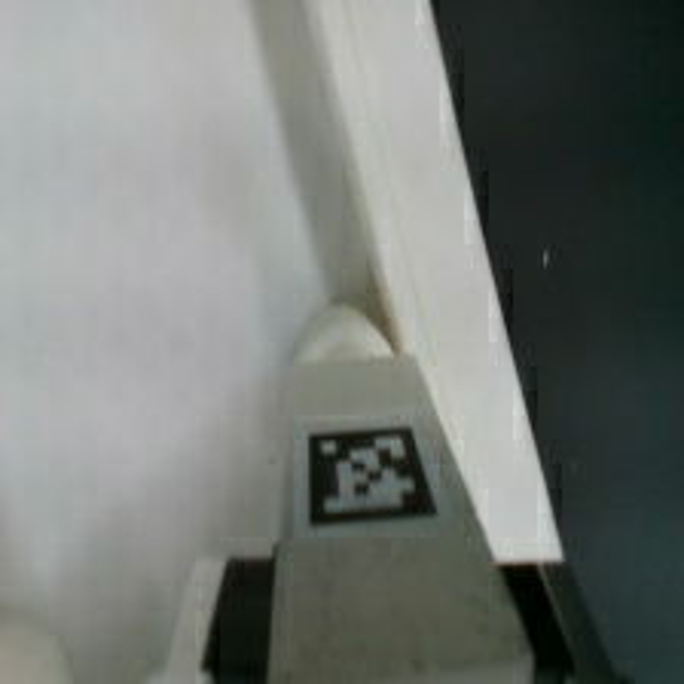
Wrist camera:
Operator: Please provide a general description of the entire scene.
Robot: The photograph looks past a pale grey gripper part bearing a square black-and-white marker. A rounded, off-white shape is visible just beyond its tip, beside a white raised edge. A plain whitish surface lies to the left, and a very dark area lies to the right.
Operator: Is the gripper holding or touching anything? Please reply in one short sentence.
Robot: A rounded off-white shape is visible at the gripper's tip, but it is unclear whether it is being held.
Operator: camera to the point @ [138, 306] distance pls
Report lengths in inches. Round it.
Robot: 6
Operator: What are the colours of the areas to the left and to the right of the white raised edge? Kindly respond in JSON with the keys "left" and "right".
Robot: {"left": "white", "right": "black"}
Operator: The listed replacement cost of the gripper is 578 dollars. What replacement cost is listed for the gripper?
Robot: 578 dollars
